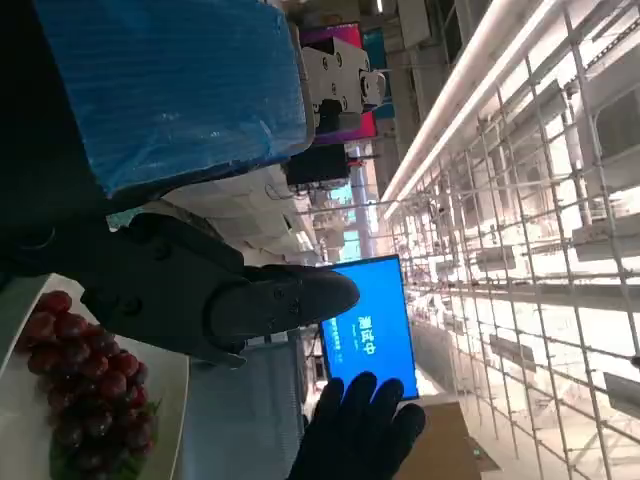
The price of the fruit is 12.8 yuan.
hey which is further back, the surface at <231, 447> or the grapes at <84, 384>
Format: JSON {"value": "surface at <231, 447>"}
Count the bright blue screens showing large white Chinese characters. One
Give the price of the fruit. 12.8 yuan
If you stretched a string from the surface at <264, 391> straight to the surface at <379, 327>, how long would it be? Give it in meters. Format: JSON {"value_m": 0.50}
Along the viewing direction, how far away is the surface at <264, 391>? Give it in meters. Format: JSON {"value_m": 1.48}
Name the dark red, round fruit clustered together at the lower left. Grapes
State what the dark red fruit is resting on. The dark red fruit is on a white plate.
